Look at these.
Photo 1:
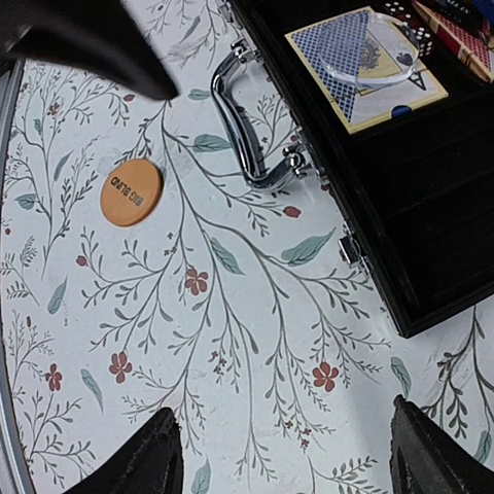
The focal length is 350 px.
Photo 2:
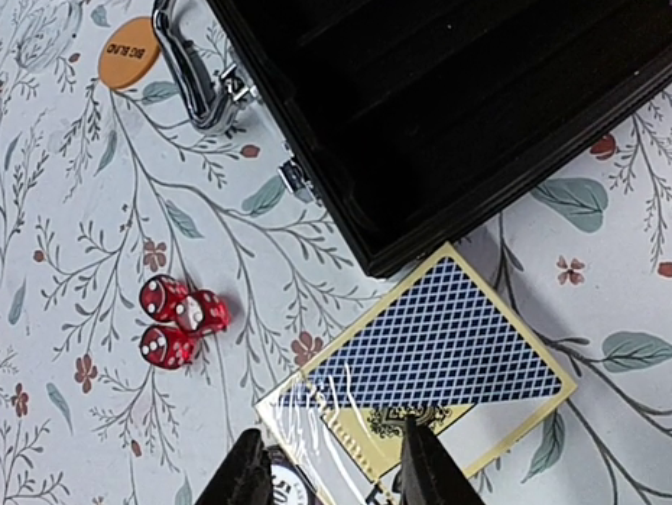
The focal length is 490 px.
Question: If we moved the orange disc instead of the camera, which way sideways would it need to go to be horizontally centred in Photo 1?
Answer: Right

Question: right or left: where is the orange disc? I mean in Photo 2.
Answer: Left

